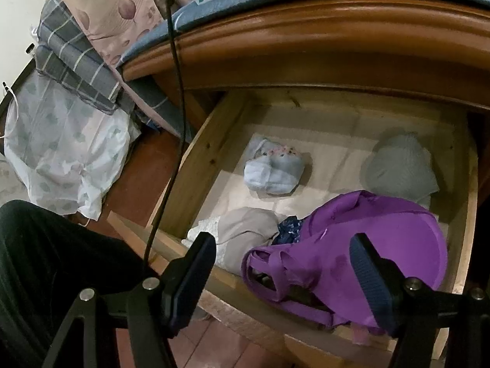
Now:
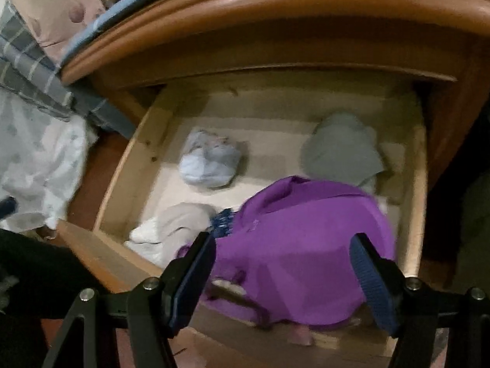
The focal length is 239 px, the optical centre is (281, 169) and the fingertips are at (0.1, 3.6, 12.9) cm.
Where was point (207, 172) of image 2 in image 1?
[272, 179]
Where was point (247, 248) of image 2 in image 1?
[317, 255]
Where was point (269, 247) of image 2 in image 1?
[337, 255]
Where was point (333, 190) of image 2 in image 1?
[398, 206]
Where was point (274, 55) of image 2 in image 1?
[349, 78]
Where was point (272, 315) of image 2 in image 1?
[336, 317]
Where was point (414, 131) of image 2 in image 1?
[468, 157]
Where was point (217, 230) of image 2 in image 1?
[284, 236]
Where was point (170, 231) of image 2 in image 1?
[233, 234]
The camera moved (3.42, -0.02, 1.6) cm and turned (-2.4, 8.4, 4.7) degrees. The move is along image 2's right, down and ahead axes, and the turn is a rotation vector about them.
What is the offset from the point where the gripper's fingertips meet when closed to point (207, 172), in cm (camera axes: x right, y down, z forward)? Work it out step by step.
Same point in image 1: (272, 179)
Lens distortion: too large to triangulate
Depth ≈ 27.5 cm
Right of the camera ≈ -8.9 cm
Down from the camera ≈ 0.3 cm
From the fingertips = (right, down, depth) - fingertips = (-8.9, 0.3, 27.5) - (0.1, 3.6, 12.9) = (-9.0, -3.3, 14.6) cm
Between the fingers? no
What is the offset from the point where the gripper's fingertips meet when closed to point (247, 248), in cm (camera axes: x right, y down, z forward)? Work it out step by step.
Same point in image 1: (317, 255)
Lens distortion: too large to triangulate
Depth ≈ 18.1 cm
Right of the camera ≈ -2.7 cm
Down from the camera ≈ 6.3 cm
From the fingertips = (right, down, depth) - fingertips = (-2.7, 6.3, 18.1) - (0.1, 3.6, 12.9) = (-2.8, 2.7, 5.2) cm
Between the fingers? no
